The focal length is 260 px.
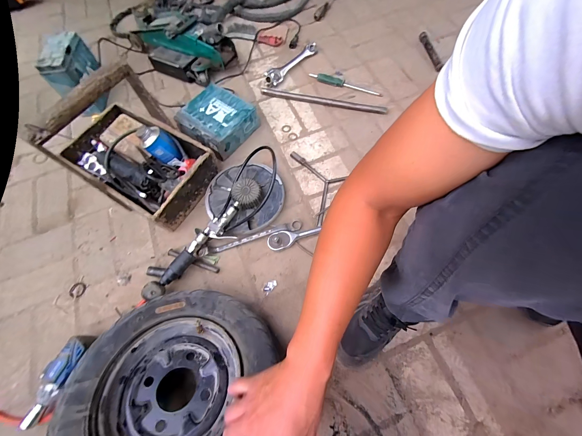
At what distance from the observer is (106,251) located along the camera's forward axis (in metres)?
0.64

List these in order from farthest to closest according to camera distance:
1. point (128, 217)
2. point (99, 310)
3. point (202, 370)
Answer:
point (128, 217), point (99, 310), point (202, 370)

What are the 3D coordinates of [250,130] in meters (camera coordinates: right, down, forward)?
(-0.120, -0.257, 0.751)

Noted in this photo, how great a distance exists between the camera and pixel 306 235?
62.0 cm

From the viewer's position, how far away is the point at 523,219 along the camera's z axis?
5.64 inches

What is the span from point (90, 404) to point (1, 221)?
63.2cm

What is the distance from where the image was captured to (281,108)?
0.82 m

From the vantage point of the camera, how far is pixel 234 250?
0.62 meters

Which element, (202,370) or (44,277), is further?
(44,277)

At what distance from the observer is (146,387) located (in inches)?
16.55

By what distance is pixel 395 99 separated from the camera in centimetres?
81.1

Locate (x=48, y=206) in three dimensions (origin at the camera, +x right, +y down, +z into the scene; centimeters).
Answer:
(-66.7, -3.2, 70.3)

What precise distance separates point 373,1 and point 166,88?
36.53 inches

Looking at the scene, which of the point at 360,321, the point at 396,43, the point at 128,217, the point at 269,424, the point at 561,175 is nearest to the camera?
the point at 561,175

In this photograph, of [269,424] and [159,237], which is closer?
[269,424]

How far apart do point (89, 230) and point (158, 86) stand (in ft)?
1.79

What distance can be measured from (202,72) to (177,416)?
2.982 feet

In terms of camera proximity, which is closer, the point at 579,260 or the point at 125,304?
the point at 579,260

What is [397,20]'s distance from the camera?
0.98m

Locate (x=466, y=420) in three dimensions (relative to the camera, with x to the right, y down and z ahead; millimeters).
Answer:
(320, 369, 464)

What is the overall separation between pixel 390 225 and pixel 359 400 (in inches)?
15.65

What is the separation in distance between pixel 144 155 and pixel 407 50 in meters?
0.92

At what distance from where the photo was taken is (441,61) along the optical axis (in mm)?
852
